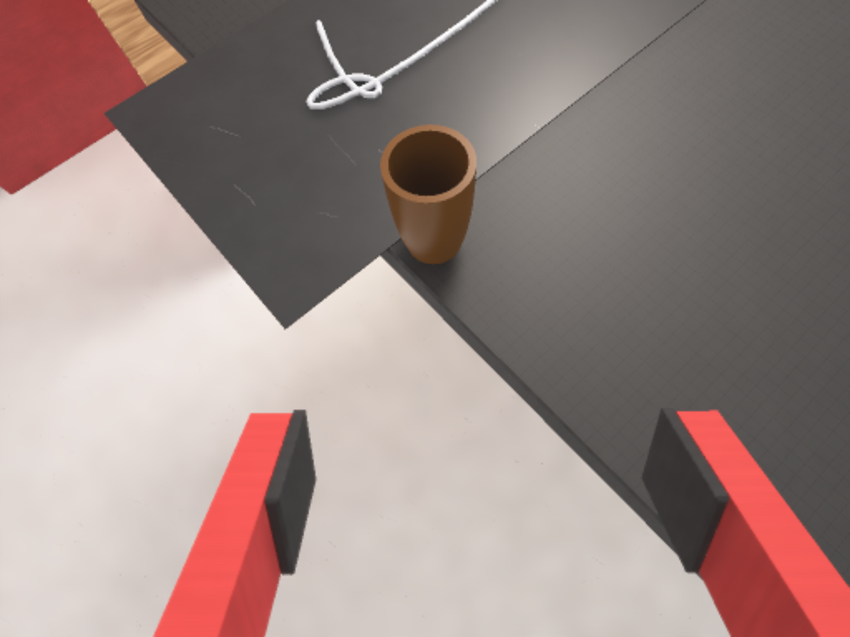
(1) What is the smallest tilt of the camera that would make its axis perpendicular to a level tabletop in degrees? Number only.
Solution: 23
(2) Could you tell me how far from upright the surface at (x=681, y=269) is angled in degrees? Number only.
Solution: 90
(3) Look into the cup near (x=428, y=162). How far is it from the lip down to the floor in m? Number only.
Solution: 0.081
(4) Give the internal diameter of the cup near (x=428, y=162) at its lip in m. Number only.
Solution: 0.048
